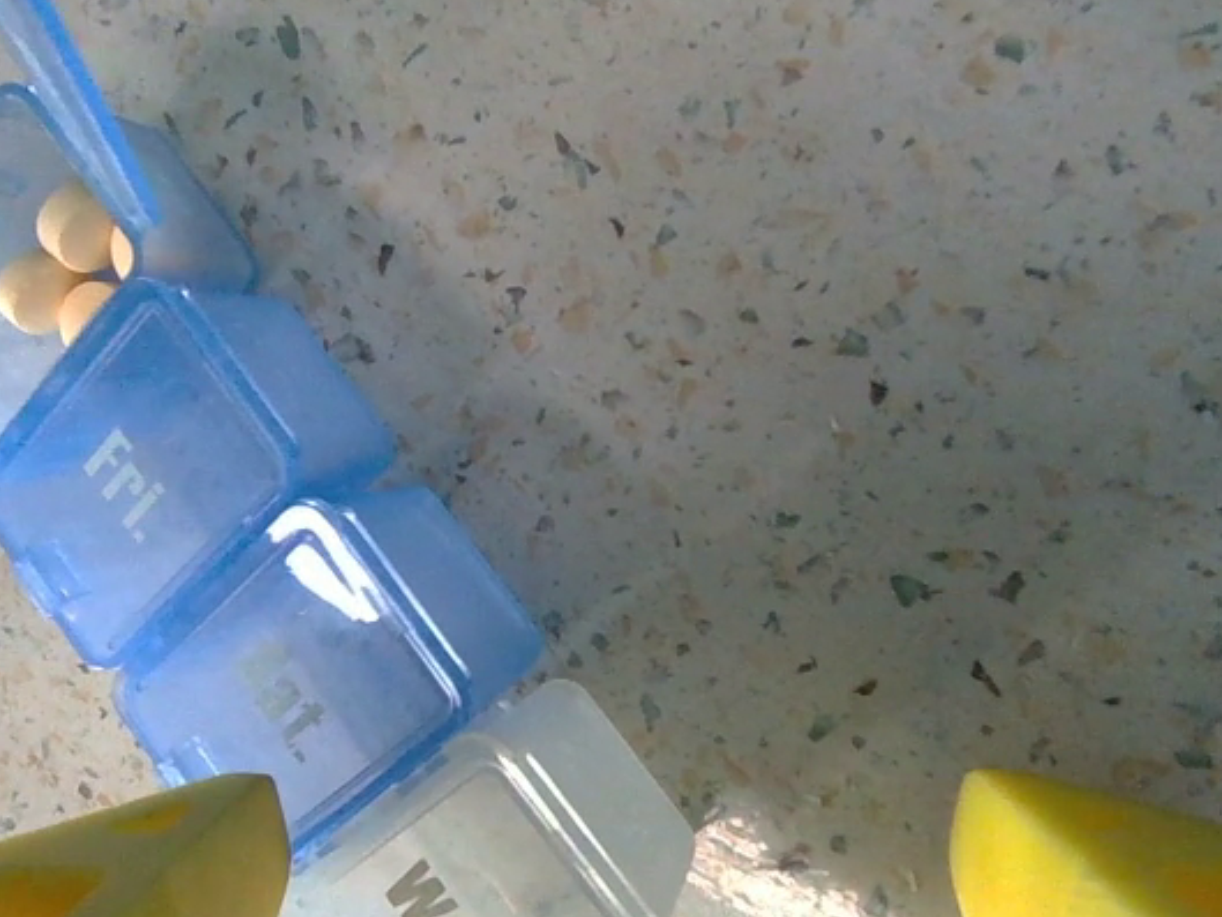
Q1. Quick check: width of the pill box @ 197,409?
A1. Best guess: 1.2 in.

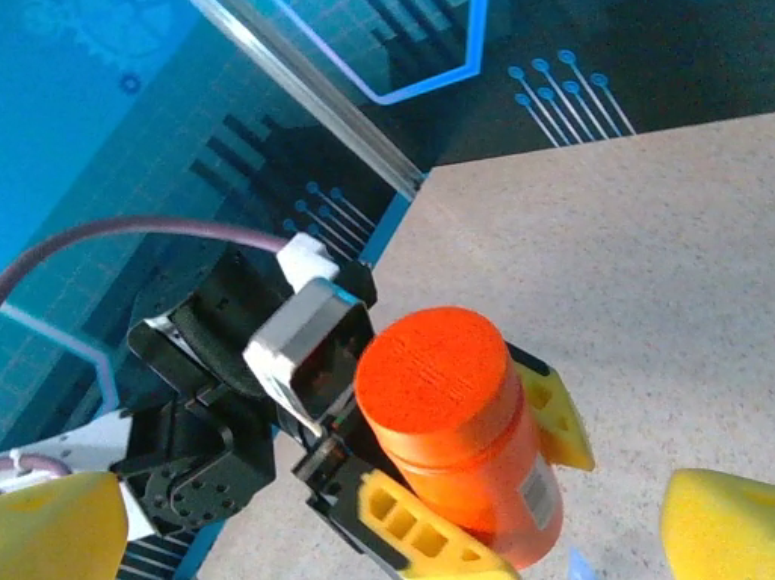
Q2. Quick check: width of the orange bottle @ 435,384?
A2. Best guess: 1.8 in.

